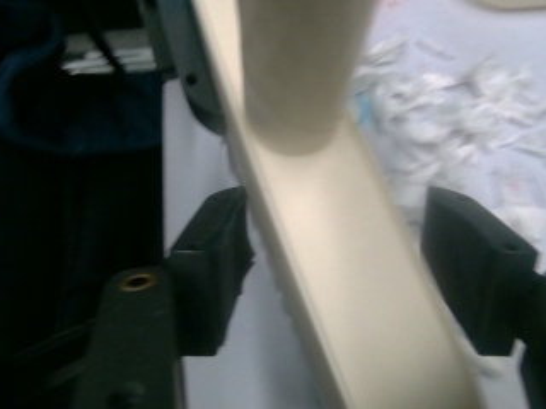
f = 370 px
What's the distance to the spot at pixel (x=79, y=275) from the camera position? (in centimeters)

22.8 cm.

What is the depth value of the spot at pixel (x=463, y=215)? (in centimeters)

I'd say 8.2 cm.

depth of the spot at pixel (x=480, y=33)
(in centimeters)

Its depth is about 27.2 cm.

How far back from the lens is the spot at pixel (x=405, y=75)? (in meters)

That's 0.250 m.

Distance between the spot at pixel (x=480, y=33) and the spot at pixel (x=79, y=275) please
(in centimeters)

32.7 cm or so.

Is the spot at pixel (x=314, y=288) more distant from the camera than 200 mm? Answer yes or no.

no

